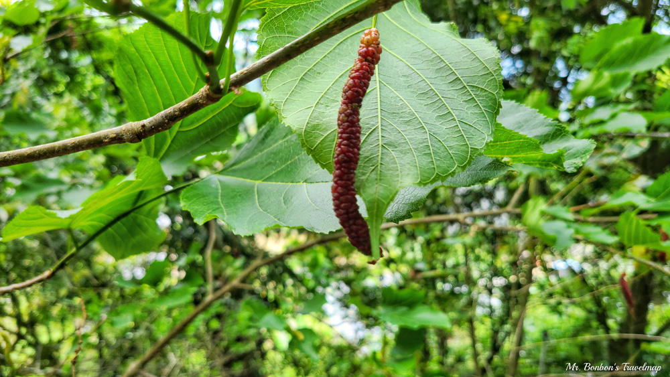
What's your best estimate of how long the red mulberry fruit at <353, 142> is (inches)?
3.4
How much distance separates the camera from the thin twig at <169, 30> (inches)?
6.3
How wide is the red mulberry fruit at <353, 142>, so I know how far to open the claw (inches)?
0.4
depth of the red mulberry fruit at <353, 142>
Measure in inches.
7.3
